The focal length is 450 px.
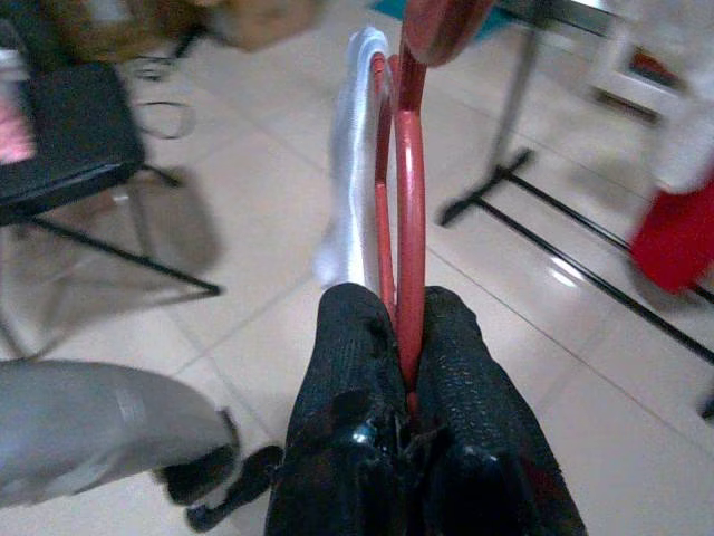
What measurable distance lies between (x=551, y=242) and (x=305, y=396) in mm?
1070

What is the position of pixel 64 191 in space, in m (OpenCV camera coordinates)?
(-0.490, -0.121, 0.738)

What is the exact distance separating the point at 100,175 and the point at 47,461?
594 millimetres

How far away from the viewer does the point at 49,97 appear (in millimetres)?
868

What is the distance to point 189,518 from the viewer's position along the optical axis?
2.400 feet

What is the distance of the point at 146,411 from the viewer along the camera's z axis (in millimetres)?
374

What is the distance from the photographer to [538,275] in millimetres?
980

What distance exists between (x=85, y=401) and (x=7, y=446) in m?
0.060

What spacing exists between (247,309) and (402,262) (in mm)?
921

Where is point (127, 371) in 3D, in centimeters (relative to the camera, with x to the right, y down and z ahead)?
(-19.8, 9.2, 38.2)

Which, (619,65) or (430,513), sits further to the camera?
(619,65)

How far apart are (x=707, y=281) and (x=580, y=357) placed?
0.365 metres

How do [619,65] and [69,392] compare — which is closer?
[69,392]

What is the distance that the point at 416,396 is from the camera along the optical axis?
73mm

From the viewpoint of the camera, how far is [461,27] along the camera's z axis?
6.5 centimetres

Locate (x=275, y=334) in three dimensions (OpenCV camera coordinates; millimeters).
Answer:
(-172, 144, 921)

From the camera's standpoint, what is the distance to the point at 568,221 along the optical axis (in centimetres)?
106.8

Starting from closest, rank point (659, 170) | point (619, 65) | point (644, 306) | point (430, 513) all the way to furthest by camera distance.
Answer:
point (430, 513)
point (659, 170)
point (644, 306)
point (619, 65)

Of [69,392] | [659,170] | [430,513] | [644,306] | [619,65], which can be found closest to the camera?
[430,513]

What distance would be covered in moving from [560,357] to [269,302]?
0.605 meters

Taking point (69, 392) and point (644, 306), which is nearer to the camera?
point (69, 392)

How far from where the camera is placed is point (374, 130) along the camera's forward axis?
0.490ft

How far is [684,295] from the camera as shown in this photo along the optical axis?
941 mm
